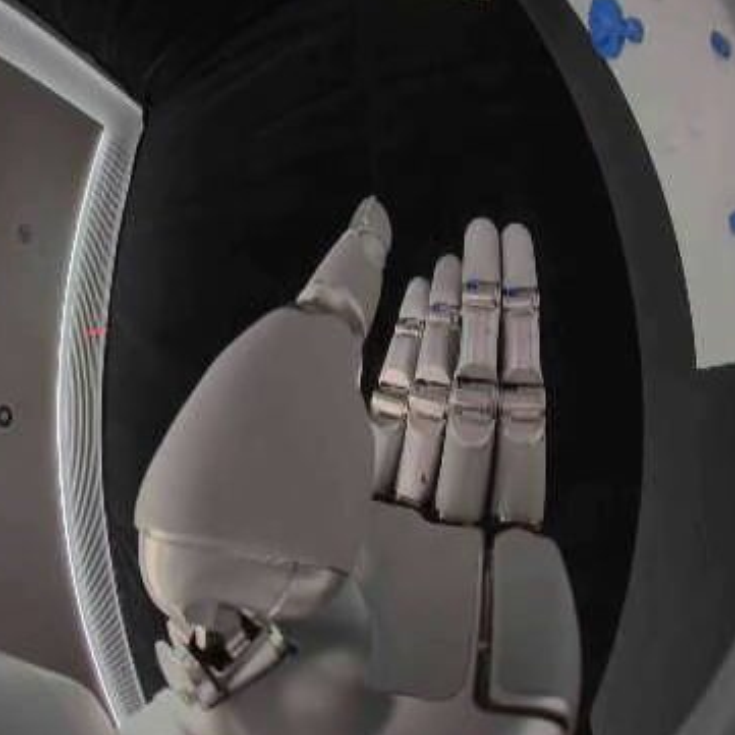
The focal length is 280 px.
### Which is closer: pixel (387, 153), pixel (112, 247)?
Pixel (387, 153), I think.

### Is it pixel (135, 123) or pixel (145, 322) that's closer to the camera?
It's pixel (145, 322).

### Of pixel (123, 153) and pixel (121, 497), which is a longer way from the camera?
It's pixel (123, 153).

### How far is pixel (182, 237) from me, looking through this camera, in cm? A rough figure will do.
77 cm or so.

### Please give distance of pixel (135, 123) from pixel (145, 322). Answer in cm. A rough figure will do.
About 115 cm, straight-line.

